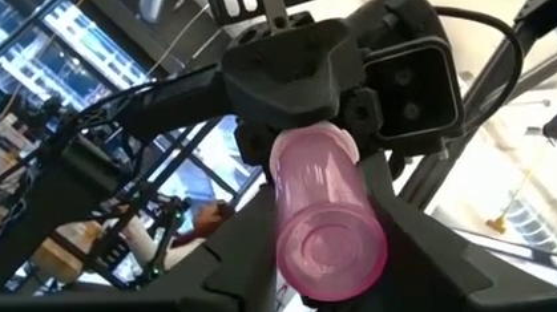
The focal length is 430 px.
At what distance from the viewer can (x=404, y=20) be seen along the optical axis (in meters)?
0.265

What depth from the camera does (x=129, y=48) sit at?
419.4cm

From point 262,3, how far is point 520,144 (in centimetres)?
341.9

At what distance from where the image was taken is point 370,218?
0.090 m

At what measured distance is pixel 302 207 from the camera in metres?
0.091

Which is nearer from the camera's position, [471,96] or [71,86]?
[471,96]

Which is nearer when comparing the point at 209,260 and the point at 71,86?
the point at 209,260

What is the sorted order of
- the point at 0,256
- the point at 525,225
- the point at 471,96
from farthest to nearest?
the point at 525,225 → the point at 471,96 → the point at 0,256

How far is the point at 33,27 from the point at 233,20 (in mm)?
4381

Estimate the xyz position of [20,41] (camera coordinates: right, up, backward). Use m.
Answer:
(-2.302, 1.021, -3.782)

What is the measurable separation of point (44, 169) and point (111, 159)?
0.067 meters

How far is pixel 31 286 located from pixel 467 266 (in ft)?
6.191

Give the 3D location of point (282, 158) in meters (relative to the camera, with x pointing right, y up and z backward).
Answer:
(0.001, -0.001, -0.117)

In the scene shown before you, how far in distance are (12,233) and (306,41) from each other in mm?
400

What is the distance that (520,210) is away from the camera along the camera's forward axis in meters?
3.205

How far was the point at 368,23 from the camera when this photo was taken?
27.1 centimetres

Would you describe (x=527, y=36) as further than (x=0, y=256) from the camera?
Yes

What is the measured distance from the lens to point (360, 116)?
0.219 metres

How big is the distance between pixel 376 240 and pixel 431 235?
1.3cm

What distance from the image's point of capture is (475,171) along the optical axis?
3.204 metres

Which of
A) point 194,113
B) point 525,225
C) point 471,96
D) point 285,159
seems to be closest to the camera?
point 285,159

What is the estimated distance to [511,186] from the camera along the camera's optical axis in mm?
3206

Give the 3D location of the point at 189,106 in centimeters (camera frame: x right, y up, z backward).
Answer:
(-8.3, 4.6, -40.2)
